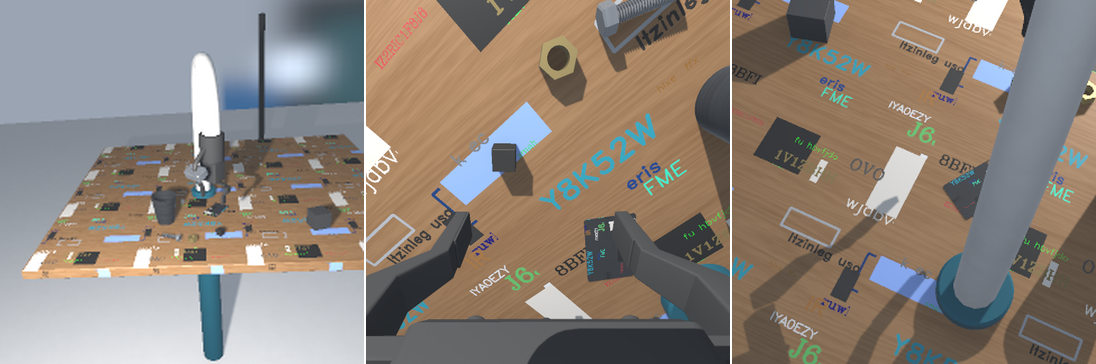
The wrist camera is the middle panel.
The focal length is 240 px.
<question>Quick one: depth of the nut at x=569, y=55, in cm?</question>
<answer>About 17.8 cm</answer>
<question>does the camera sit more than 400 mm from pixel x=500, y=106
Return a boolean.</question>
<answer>False</answer>
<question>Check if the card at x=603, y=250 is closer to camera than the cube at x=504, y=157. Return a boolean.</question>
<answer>False</answer>
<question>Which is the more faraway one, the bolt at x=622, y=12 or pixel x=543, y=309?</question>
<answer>Pixel x=543, y=309</answer>
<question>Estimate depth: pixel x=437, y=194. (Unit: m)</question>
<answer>About 0.227 m</answer>
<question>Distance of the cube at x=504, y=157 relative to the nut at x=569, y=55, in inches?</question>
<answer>About 3.6 in</answer>
